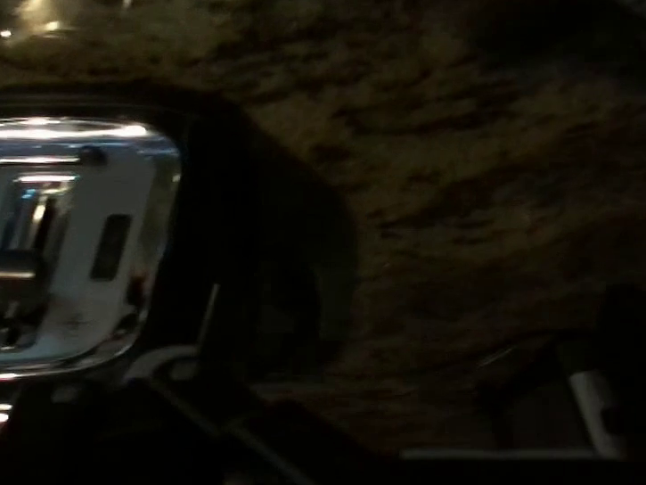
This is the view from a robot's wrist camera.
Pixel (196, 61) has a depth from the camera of 35 cm.
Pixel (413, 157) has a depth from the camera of 41 cm.
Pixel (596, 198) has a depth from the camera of 44 cm.
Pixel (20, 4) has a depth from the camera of 31 cm.
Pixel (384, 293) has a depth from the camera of 52 cm.
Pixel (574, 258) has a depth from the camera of 50 cm.
